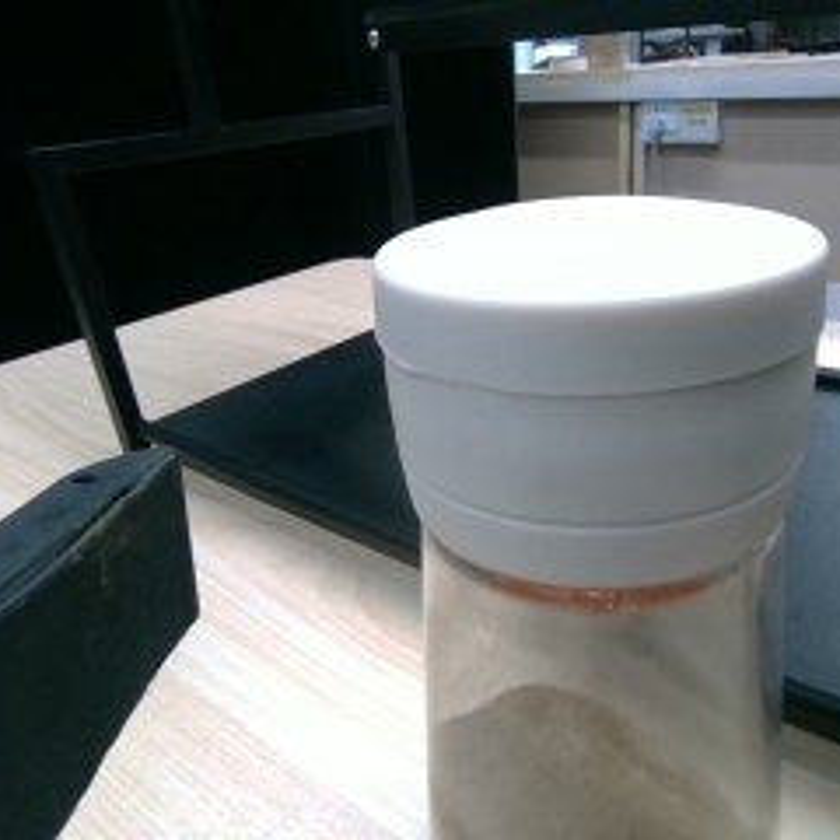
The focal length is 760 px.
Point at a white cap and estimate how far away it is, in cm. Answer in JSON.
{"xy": [603, 323], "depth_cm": 8.0}
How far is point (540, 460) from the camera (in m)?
0.087
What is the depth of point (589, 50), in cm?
173.1
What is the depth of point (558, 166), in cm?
176.4
